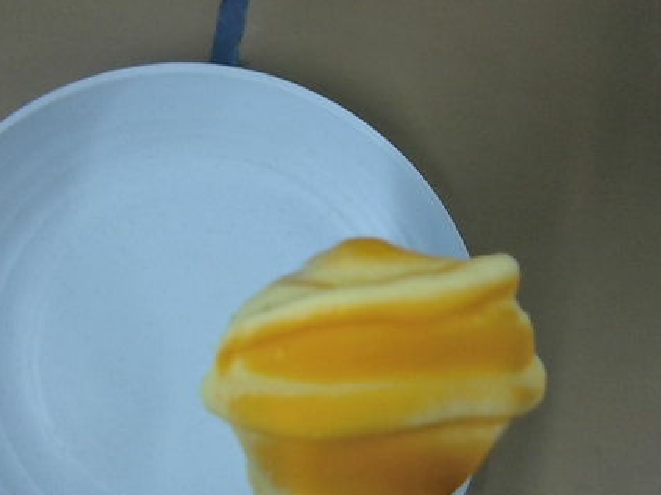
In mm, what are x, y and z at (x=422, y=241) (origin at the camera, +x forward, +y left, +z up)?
(252, -32, 2)

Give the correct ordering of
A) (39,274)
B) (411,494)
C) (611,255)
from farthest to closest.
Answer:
(611,255)
(39,274)
(411,494)

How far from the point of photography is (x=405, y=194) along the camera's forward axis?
0.812ft

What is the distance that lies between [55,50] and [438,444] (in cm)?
19.8

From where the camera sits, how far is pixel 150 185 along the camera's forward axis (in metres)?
0.253

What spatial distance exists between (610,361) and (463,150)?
0.098 metres

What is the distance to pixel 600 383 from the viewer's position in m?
0.276

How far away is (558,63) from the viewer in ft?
0.879

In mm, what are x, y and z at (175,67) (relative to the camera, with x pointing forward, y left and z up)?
(231, 50, 58)

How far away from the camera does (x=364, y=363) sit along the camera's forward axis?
0.126 metres

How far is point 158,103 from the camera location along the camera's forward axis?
24.1cm

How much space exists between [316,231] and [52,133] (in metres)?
0.096

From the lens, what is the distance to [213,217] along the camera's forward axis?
25.6 cm

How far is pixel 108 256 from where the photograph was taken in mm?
254

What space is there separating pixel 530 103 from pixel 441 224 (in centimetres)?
6.2

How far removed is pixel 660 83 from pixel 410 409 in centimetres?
20.4

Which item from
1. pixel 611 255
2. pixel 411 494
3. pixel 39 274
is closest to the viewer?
pixel 411 494

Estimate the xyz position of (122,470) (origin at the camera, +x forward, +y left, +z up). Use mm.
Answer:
(258, 75, -81)

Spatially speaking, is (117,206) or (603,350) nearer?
(117,206)

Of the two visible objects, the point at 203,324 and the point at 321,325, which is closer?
the point at 321,325

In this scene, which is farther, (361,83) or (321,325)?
(361,83)

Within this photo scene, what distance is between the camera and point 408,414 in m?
0.125

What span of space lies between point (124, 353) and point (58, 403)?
0.029 metres
